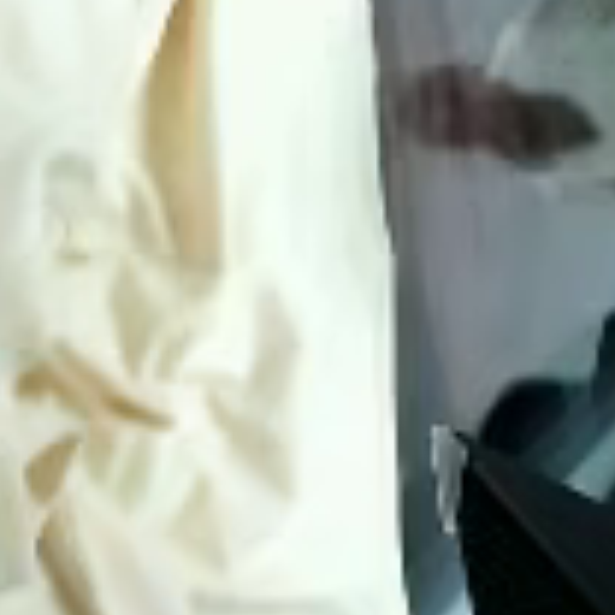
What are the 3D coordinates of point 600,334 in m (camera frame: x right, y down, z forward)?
(0.198, 0.018, 0.999)

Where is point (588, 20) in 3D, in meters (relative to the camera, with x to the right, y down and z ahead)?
(0.182, -0.188, 0.953)

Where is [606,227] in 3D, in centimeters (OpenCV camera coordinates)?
(20.3, -5.5, 100.3)

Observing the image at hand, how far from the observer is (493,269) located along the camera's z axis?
824mm

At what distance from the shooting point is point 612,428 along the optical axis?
3.323 ft

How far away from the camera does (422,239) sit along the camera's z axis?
0.734 metres

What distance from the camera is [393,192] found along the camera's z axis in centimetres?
70.1

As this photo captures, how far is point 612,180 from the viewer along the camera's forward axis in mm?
1015

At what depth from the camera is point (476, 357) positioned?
80.6 cm

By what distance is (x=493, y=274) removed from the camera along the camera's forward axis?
0.825 meters

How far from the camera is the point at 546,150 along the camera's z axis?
89.7cm

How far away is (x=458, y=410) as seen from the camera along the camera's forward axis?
0.787 m
